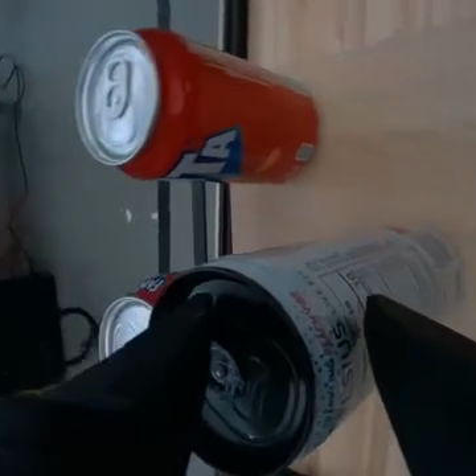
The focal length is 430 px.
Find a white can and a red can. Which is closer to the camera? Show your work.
White can: at (357, 283), depth ≈ 13.5 cm
Red can: at (205, 126), depth ≈ 17.7 cm
Depths: 13.5 < 17.7
Answer: white can
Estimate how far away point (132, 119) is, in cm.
17.1
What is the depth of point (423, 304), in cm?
16.7
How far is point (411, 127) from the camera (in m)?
0.215
